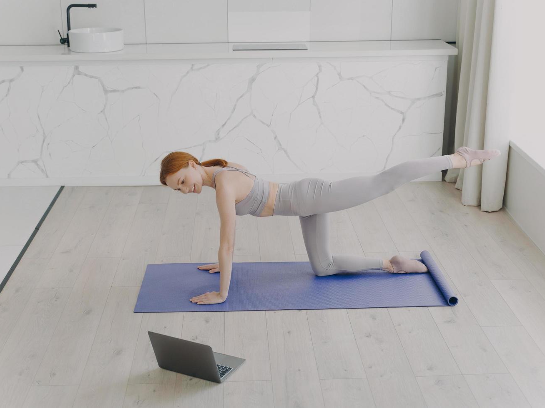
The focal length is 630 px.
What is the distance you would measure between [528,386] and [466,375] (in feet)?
0.69

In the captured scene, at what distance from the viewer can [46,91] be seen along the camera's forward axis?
389 cm

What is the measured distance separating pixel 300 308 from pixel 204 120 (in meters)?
1.70

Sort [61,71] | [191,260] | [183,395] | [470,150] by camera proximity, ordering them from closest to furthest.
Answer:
[183,395]
[470,150]
[191,260]
[61,71]

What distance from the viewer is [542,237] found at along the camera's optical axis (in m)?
3.21

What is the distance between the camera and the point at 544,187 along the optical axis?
10.5ft

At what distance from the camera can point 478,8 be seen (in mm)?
3577

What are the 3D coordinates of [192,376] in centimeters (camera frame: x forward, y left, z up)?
(231, 30, -64)

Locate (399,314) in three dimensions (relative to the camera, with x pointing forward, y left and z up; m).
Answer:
(2.68, -0.54, -0.47)

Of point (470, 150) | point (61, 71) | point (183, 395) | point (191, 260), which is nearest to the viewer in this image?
point (183, 395)

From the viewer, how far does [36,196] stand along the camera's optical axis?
393cm

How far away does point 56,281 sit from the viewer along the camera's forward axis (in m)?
2.95

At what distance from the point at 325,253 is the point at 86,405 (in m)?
1.23

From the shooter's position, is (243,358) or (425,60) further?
(425,60)

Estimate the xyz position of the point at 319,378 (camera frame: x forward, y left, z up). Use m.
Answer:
(2.28, -0.17, -0.63)

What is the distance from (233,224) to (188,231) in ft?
3.14

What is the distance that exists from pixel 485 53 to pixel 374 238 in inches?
47.9

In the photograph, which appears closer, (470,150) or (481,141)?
(470,150)

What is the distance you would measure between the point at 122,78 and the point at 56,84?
1.36ft

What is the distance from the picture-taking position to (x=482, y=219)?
3.61 meters

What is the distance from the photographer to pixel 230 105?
396 centimetres

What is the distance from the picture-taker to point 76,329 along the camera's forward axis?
2.58 metres

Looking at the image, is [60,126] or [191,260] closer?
[191,260]
